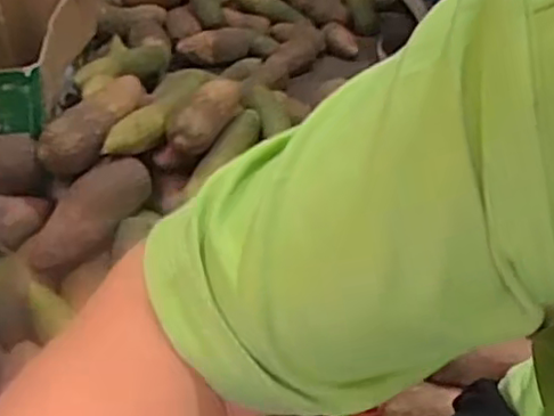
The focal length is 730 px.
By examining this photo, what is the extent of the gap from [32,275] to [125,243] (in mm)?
118

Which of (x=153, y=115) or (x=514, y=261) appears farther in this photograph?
(x=153, y=115)

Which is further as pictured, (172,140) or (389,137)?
(172,140)

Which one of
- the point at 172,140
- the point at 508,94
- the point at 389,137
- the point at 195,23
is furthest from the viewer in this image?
the point at 195,23

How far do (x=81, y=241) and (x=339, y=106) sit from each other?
2.371 feet

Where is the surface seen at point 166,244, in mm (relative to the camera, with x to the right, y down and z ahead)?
(-36, 12, 237)

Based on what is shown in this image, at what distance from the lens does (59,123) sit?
2.945 ft

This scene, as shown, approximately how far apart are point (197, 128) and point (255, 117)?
0.356ft

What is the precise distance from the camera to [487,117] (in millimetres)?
190

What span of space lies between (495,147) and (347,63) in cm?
139.9

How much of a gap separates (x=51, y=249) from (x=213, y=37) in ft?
2.34

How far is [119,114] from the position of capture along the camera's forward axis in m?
0.94

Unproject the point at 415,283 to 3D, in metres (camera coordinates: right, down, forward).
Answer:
(0.039, 0.021, 0.206)

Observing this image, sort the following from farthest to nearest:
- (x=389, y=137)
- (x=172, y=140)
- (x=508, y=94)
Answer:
(x=172, y=140), (x=389, y=137), (x=508, y=94)

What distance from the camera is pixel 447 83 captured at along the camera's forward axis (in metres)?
0.20

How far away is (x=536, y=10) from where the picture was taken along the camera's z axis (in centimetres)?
18.2

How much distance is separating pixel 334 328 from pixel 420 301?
2.6 centimetres

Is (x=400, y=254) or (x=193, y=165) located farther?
(x=193, y=165)

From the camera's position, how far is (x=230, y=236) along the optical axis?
221 millimetres

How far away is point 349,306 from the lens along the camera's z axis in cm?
21.1

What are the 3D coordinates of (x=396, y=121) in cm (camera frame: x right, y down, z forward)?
(3.3, -2.4, 20.6)

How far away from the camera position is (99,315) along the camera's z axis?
0.782 feet

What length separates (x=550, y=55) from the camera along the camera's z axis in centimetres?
17.9
